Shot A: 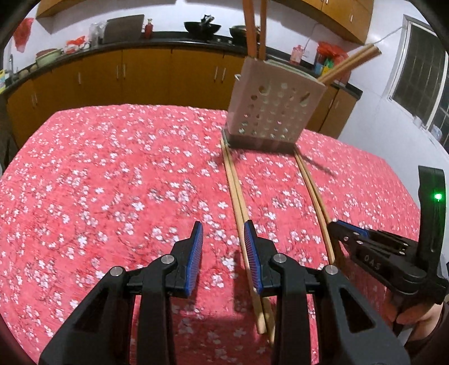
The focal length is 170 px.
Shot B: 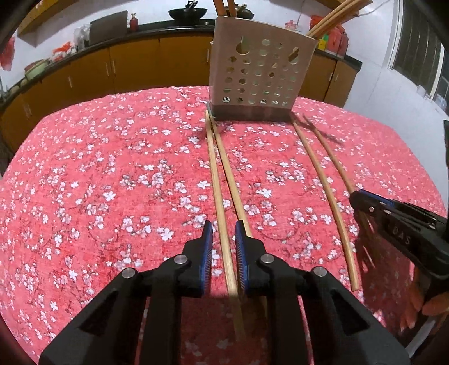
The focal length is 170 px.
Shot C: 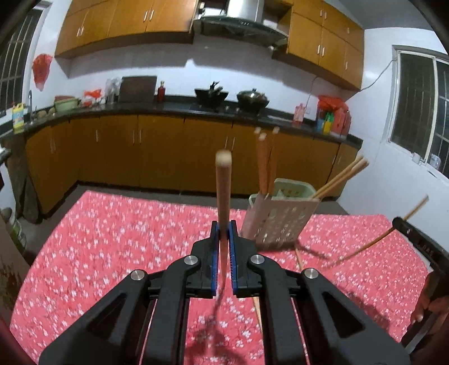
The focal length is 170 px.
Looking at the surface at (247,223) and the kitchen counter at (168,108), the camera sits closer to the surface at (247,223).
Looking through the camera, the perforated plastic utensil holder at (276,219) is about twelve inches away.
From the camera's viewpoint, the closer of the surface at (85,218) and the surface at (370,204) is the surface at (85,218).
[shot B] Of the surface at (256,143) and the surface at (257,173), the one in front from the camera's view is the surface at (257,173).
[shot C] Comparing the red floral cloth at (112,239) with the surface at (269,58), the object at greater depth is the surface at (269,58).
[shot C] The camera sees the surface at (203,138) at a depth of fifty-three inches.
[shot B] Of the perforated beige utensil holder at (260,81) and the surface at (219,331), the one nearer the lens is the surface at (219,331).
